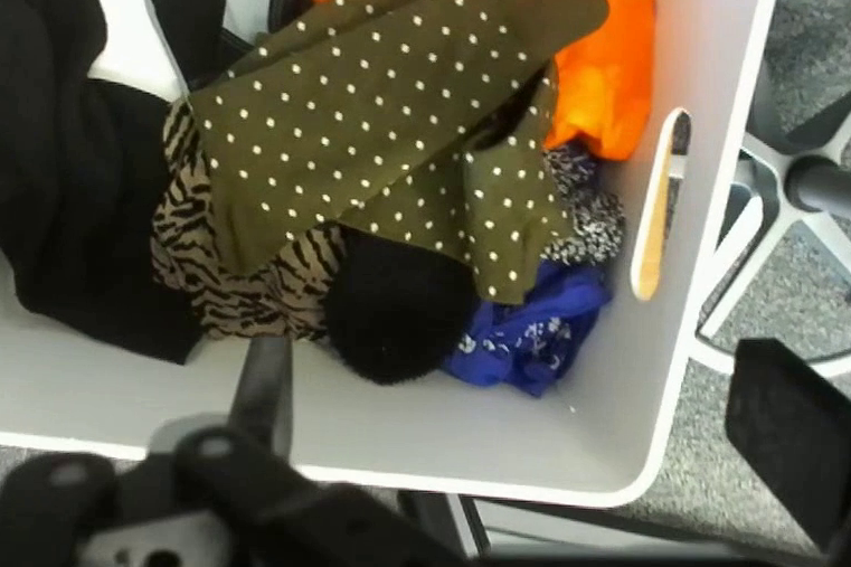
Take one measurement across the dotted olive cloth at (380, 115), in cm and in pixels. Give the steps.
Real span ≈ 17.4 cm
Edge pixels: (192, 94), (543, 134)
Span in pixels = √((543 − 192)² + (134 − 94)²) = 353 px
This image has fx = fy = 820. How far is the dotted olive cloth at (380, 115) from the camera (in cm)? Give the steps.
Distance = focal length × real span / span in pixels = 820 × 17.4 / 353 = 40.4 cm
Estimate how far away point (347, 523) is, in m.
0.091
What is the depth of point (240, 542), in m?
0.100
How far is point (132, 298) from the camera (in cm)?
47.7
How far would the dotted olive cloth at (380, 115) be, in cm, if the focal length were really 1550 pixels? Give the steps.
Distance = focal length × real span / span in pixels = 1550 × 17.4 / 353 = 76.4 cm
